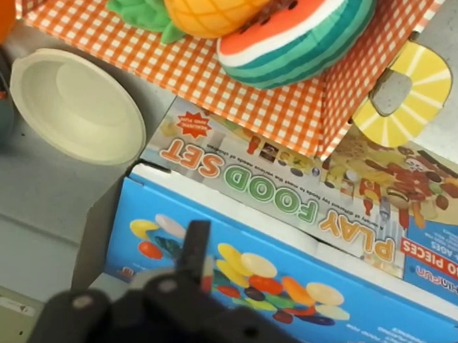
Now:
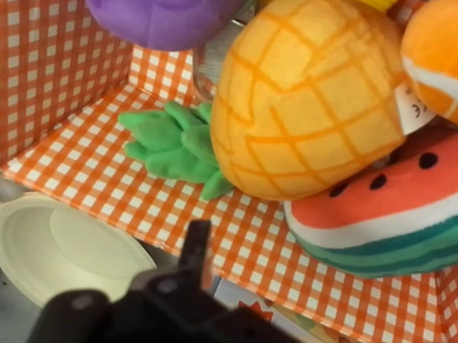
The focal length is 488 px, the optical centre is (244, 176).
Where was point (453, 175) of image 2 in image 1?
[303, 11]
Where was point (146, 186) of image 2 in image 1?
[123, 33]
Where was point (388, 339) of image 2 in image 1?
[282, 134]
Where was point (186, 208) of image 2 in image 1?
[150, 48]
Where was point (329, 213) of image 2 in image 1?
[237, 43]
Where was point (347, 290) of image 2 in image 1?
[259, 105]
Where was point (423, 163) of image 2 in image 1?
[290, 7]
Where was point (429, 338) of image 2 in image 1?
[311, 136]
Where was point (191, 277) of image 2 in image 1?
on the gripper
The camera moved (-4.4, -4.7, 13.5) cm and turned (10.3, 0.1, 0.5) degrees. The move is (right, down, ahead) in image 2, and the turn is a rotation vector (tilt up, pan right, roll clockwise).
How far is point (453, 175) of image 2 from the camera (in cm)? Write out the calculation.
Same point in image 1: (303, 11)
Lens distortion: small
With the camera's turn undone = (303, 11) rotated by (-10.3, -0.1, -0.5) degrees = (299, 104)
Shift in x = 299 - 453 = -154 px
Pixels from centre = 299 - 244 = 55 px
Depth = (focal length * move right - pixels from centre * move ahead) / shift = (488 * (-4.4) - 55 * 13.5) / (-154) = (-2147.2 - 742.5) / (-154) = -2889.7 / (-154) = 18.8 cm
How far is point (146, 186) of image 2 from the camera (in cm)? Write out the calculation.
Same point in image 1: (123, 33)
Lens distortion: small
With the camera's turn undone = (123, 33) rotated by (-10.3, -0.1, -0.5) degrees = (126, 125)
Shift in y = 125 - 186 = -61 px
Pixels from centre = 125 - 176 = -51 px
Depth = (focal length * move down - pixels from centre * move ahead) / shift = (488 * (-4.7) - (-51) * 13.5) / (-61) = (-2293.6 - (-688.5)) / (-61) = -1605.1 / (-61) = 26.3 cm
